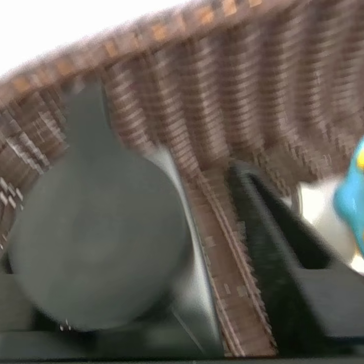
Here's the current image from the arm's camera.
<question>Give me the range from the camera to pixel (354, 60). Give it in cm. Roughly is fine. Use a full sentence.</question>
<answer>From the viewpoint of this photo, pixel (354, 60) is 17 cm away.</answer>
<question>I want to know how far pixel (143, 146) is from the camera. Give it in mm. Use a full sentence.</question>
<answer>In this image, the depth of pixel (143, 146) is roughly 175 mm.</answer>
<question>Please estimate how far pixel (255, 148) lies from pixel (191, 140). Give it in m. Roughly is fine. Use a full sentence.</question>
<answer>The 3D distance between pixel (255, 148) and pixel (191, 140) comes to 0.05 m.</answer>
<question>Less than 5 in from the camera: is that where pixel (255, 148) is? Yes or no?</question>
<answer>No</answer>
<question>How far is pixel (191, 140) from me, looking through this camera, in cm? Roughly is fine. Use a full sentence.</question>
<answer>Pixel (191, 140) is at a depth of 18 cm.</answer>
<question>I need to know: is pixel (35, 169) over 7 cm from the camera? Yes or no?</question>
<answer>Yes</answer>
